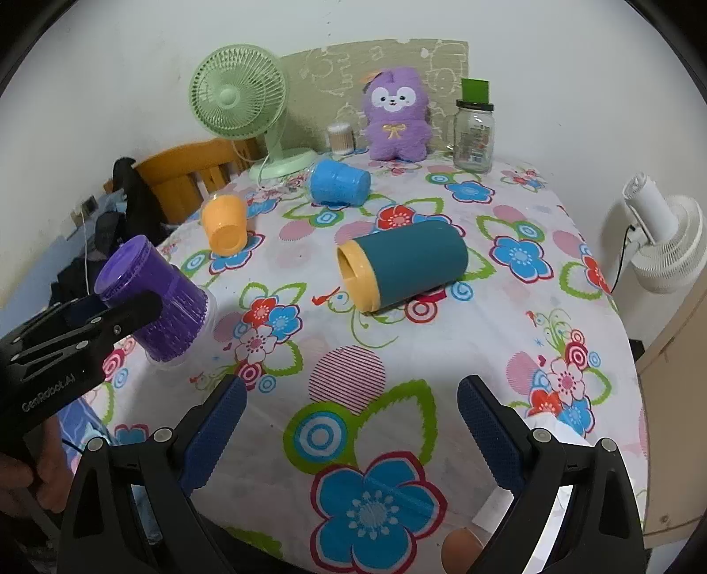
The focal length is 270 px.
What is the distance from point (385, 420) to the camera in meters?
0.17

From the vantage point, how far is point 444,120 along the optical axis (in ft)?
1.61

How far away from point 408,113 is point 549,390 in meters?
0.52

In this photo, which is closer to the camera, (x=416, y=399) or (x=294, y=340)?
(x=416, y=399)

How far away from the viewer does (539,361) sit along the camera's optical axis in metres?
0.18

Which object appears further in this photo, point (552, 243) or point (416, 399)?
point (552, 243)

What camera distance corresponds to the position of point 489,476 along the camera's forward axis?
0.13 m

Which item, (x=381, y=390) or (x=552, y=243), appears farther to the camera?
(x=552, y=243)

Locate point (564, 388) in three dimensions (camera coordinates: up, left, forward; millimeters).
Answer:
(-69, -171, 160)

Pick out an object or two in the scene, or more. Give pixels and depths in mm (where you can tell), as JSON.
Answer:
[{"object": "white fan", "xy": [663, 239]}, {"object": "purple cup", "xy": [174, 312], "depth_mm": 150}]

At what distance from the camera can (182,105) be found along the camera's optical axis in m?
0.56

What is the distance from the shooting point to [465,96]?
0.35 m

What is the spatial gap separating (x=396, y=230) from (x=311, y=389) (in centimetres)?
15.1

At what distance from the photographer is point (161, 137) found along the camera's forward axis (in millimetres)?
656

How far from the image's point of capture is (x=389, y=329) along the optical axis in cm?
22.8

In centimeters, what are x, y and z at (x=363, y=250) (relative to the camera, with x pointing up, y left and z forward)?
(4.1, -1.0, 21.2)

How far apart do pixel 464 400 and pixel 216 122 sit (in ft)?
1.97

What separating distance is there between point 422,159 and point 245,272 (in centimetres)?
41.8
